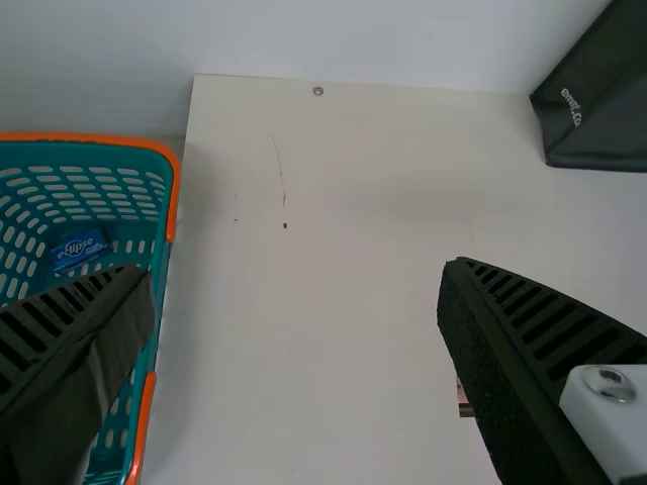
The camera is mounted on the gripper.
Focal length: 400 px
The physical width of the small blue box seen at <80, 248> comes out to 0.044 m.
The object referred to as the small blue box seen at <80, 248> is roughly 0.080 m long.
